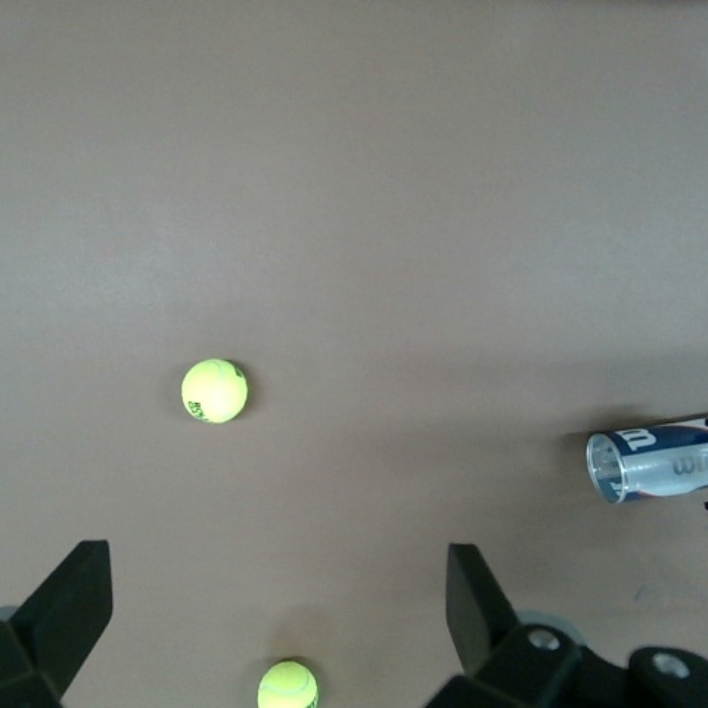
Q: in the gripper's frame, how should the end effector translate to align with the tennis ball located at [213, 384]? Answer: Shift 94 millimeters left and 1 millimeter up.
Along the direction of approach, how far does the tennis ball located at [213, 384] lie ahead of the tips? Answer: 420 millimeters ahead.
